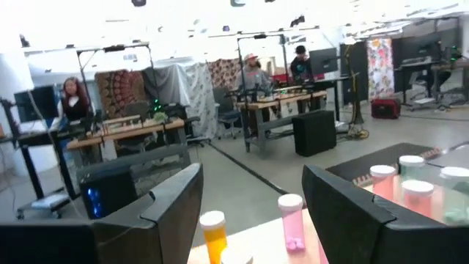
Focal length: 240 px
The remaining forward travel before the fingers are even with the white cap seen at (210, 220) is 105 millimetres.
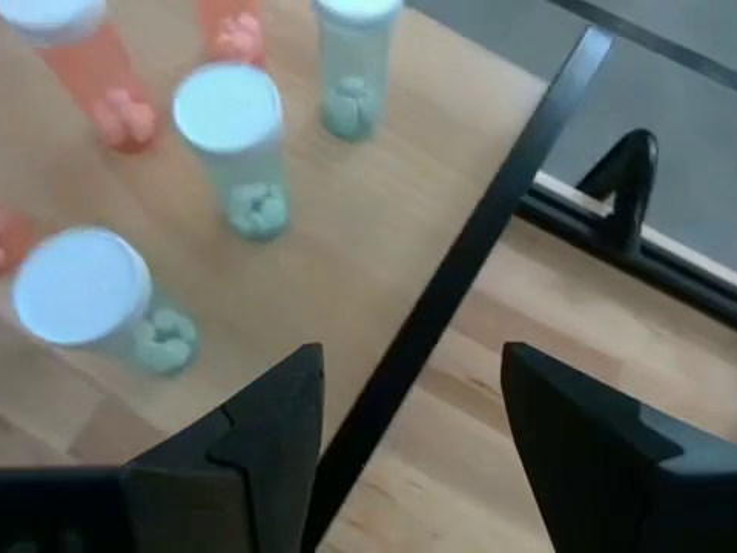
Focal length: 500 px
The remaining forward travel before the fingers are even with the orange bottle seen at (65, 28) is 50 millimetres.
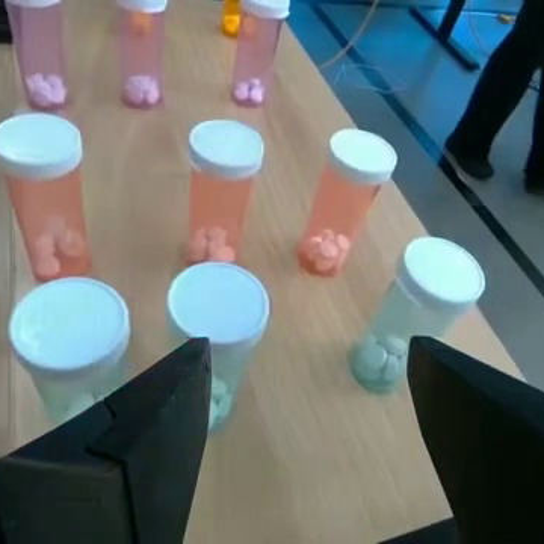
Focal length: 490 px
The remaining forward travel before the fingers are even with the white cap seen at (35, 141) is 61 millimetres.
